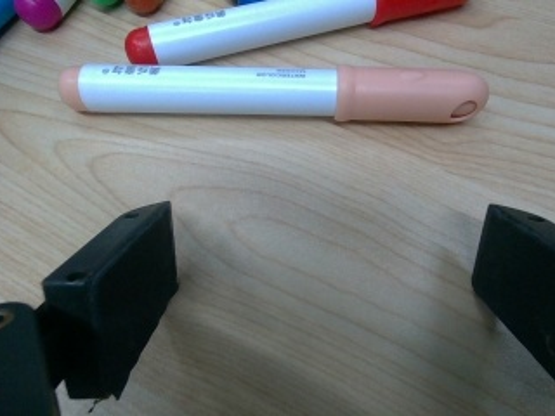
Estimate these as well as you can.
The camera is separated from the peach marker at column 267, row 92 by 11.6 cm.
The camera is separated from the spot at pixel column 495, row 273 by 8.1 cm.
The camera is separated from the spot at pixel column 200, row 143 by 12.4 cm.
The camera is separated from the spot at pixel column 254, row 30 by 13.2 cm.
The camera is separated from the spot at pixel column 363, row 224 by 10.9 cm.
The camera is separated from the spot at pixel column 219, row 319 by 9.9 cm.
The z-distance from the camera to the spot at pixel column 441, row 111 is 11.5 cm.
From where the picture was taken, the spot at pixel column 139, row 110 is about 12.4 cm away.
